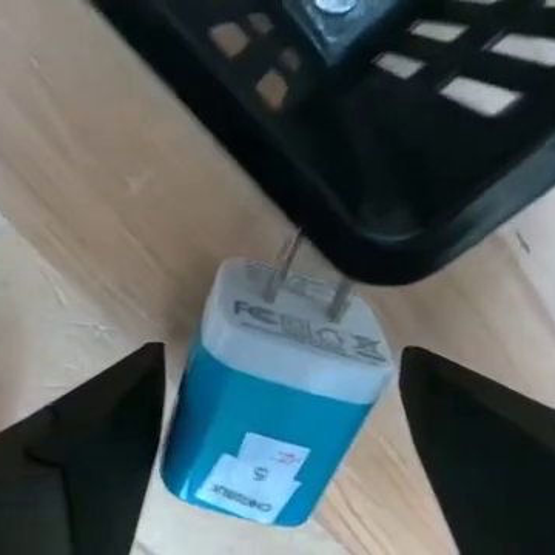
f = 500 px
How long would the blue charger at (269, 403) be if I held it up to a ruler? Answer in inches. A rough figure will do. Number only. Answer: 2
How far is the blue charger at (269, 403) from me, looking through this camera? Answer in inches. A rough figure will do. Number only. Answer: 3
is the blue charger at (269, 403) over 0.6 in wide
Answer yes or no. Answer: Yes.
